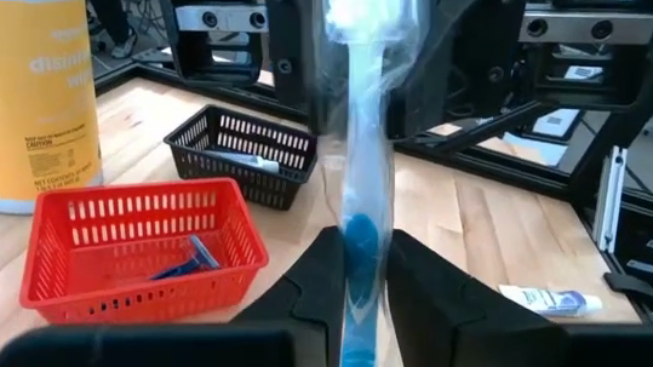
Need the closer of the toothbrush seen at (361, 142) and the blue razor seen at (201, 254) to the camera.
the toothbrush

Please report the distance between the lens and the toothpaste tube seen at (551, 302).
39.2 centimeters

Depth of the spot at (6, 108) from the viewer?
29.6 centimeters

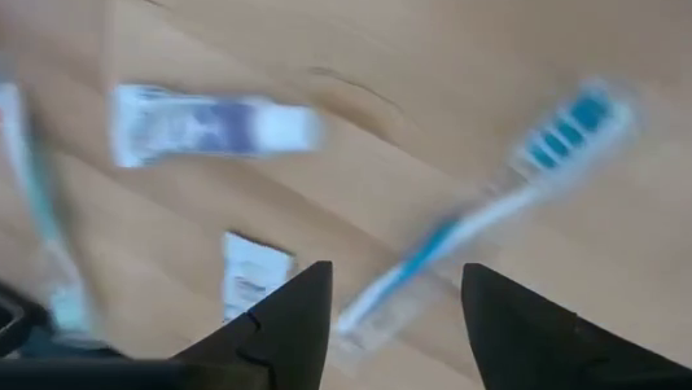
Need the closer of the spot at (105, 218) and the spot at (406, 119) to the camera.
the spot at (406, 119)

Please report the distance between the lens and the toothbrush seen at (474, 229).
16.2 centimeters

Depth of the spot at (377, 312) from the viewer?
20.7 centimeters

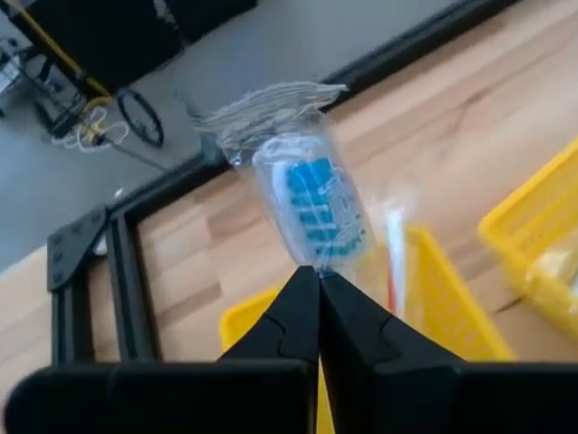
Need the closer of the spot at (214, 339) and the spot at (83, 301) to the camera.
the spot at (214, 339)

Please report the distance between the lens and the spot at (436, 35).
32.5 centimeters

Depth of the spot at (63, 250) from the viewer?
32.0 centimeters

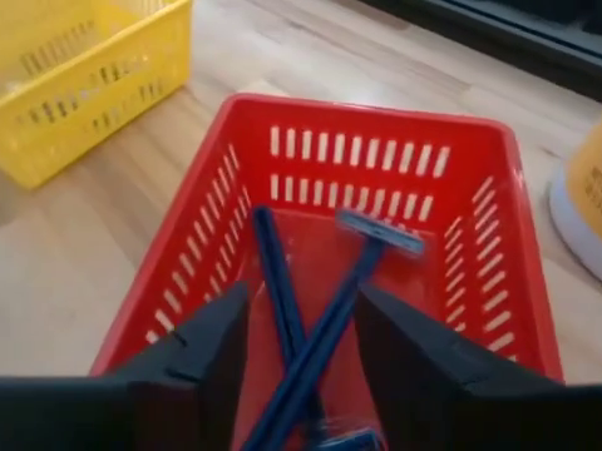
Need the closer of the spot at (345, 73) and the spot at (127, 343) to the camera.
the spot at (127, 343)

Please report the distance between the lens and the spot at (477, 252).
15.4 centimeters

Depth of the spot at (337, 308) from the viewer?
16.3 centimeters

